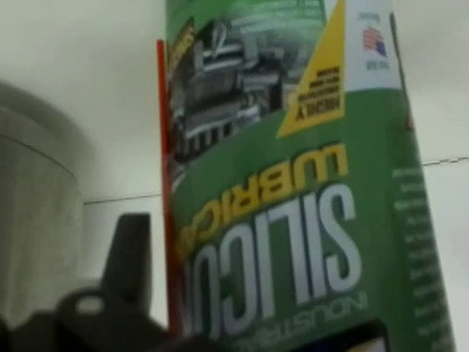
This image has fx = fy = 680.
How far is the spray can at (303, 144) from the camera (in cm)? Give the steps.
True size ≈ 6.1 cm
Endpoints: (163, 169), (414, 126)
Size in pixels = √((414 - 163)² + (169 - 126)²) = 255 px
Distance from the camera = focal length × true size / size in pixels = 680 × 6.1 / 255 = 16.3 cm
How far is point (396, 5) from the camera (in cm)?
22.9
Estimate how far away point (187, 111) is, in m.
0.164
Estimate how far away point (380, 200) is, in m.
0.144
